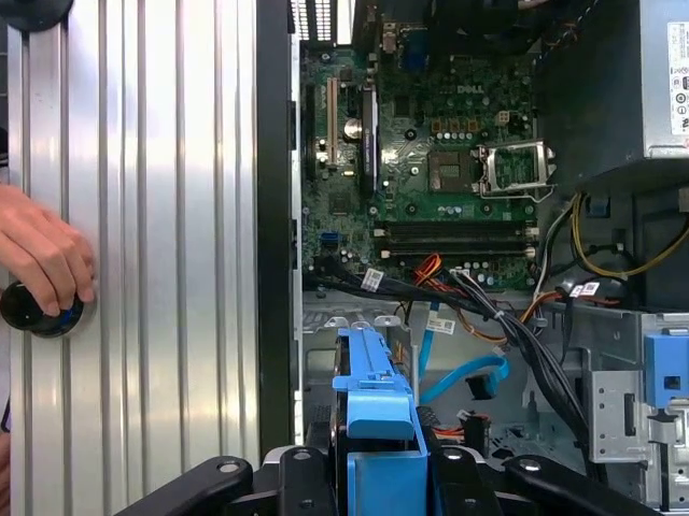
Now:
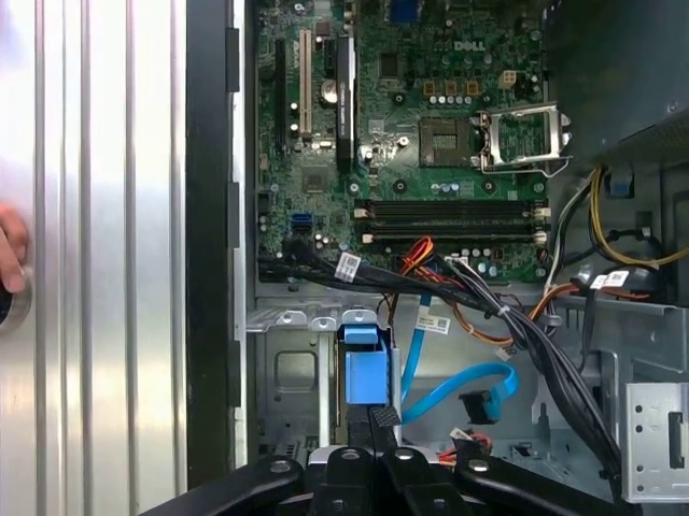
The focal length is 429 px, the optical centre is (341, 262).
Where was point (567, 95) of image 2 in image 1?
[553, 131]
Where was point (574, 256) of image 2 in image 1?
[559, 267]
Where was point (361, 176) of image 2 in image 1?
[379, 201]
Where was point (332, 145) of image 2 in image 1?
[354, 174]
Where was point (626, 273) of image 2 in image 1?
[597, 284]
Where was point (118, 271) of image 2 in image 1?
[171, 281]
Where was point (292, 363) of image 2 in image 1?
[319, 359]
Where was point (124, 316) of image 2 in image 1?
[176, 320]
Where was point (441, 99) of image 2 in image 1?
[447, 135]
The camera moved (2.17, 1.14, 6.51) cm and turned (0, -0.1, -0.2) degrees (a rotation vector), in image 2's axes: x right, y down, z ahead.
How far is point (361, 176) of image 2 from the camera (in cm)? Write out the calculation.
Same point in image 1: (379, 201)
Lens distortion: small
Corrected for the turn = (379, 201) rotated by (0, 0.1, 0.2) degrees = (380, 201)
Parallax in y = 201 − 176 = 25 px
Pixels from centre = 201 − 262 = -61 px
Depth = (focal length × move down − pixels from centre × move ahead) ÷ parallax = (429 × 1.14 − (-61) × 6.51) ÷ 25 = (489.06 − (-397.11)) ÷ 25 = 886.17 ÷ 25 = 35.4 cm
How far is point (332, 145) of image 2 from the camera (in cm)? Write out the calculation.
Same point in image 1: (354, 174)
Lens distortion: small
Corrected for the turn = (354, 174) rotated by (0, 0.1, 0.2) degrees = (355, 174)
Parallax in y = 174 − 145 = 29 px
Pixels from centre = 174 − 262 = -88 px
Depth = (focal length × move down − pixels from centre × move ahead) ÷ parallax = (429 × 1.14 − (-88) × 6.51) ÷ 29 = (489.06 − (-572.88)) ÷ 29 = 1061.94 ÷ 29 = 36.6 cm
